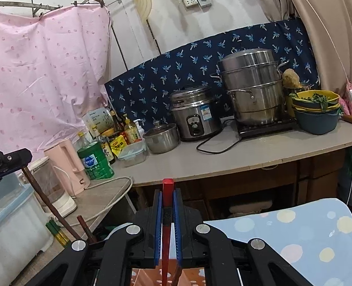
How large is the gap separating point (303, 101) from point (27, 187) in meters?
0.970

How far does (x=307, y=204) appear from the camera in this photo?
0.326 meters

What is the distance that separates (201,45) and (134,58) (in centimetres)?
52.3

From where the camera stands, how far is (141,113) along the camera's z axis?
1259 millimetres

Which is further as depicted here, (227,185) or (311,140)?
(227,185)

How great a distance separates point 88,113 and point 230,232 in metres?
1.076

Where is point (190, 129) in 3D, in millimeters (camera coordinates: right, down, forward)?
(73, -65, 873)

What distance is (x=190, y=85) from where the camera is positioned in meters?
1.070

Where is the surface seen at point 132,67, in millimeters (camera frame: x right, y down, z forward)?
(-321, -568, 1209)

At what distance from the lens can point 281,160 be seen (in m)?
0.507

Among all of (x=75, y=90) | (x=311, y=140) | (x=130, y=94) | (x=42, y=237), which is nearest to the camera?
(x=42, y=237)

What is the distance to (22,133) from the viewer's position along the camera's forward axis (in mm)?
573

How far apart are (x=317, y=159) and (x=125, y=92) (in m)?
1.222

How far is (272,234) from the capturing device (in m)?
0.303

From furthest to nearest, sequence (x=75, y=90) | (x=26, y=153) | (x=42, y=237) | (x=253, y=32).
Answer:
(x=75, y=90), (x=253, y=32), (x=42, y=237), (x=26, y=153)

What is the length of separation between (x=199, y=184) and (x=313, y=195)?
56.5cm

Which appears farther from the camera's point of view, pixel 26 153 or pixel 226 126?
pixel 226 126

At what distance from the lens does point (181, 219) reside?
85 millimetres

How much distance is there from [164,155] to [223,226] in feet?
1.750

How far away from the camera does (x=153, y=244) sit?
0.067 metres

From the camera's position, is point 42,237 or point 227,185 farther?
point 227,185

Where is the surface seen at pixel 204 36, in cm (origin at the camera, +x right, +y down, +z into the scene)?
(19.4, -70.8, 101.8)

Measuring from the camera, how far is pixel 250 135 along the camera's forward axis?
0.724 meters
